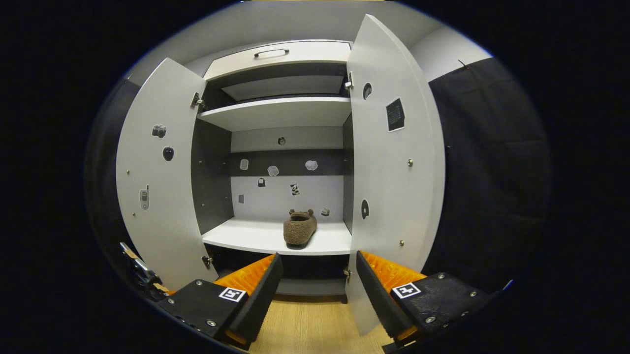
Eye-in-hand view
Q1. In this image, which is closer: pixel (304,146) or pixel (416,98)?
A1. Pixel (416,98) sits closer.

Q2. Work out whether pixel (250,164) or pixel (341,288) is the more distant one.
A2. Pixel (250,164), I'd say.

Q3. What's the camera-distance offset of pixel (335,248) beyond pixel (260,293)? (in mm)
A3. Approximately 314 millimeters.

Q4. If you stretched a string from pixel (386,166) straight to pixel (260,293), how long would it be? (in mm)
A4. It comes to 210 millimeters.

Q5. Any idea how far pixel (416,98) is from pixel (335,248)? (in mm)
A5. It comes to 415 millimeters.

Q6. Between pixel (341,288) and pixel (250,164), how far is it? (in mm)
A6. Just about 657 millimeters.

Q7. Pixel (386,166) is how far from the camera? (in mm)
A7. Roughly 196 millimeters from the viewpoint.

